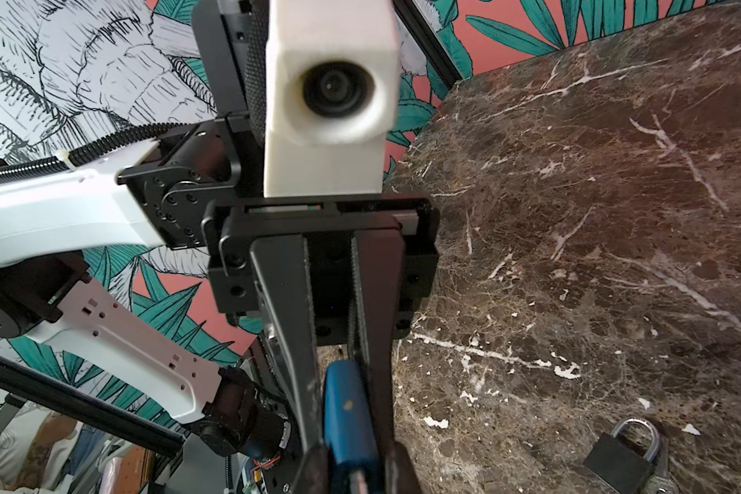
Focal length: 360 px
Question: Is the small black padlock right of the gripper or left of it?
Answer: right

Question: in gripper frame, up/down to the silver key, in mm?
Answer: down 143

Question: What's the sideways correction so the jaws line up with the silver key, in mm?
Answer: right 203

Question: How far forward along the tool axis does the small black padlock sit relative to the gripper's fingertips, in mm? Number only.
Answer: 99

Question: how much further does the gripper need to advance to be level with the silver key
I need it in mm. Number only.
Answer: 81

